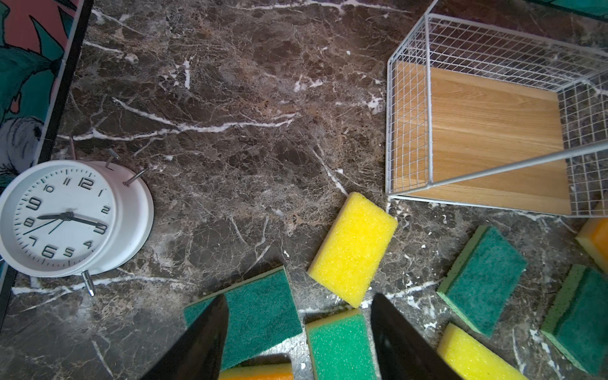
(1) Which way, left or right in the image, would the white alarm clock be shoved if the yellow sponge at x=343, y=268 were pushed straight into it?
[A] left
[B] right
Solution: [A]
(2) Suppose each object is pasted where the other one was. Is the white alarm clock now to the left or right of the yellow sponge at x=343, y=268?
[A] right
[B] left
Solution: [A]
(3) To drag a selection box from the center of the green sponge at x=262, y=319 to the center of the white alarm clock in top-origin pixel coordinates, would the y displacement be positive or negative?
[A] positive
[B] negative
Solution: [B]
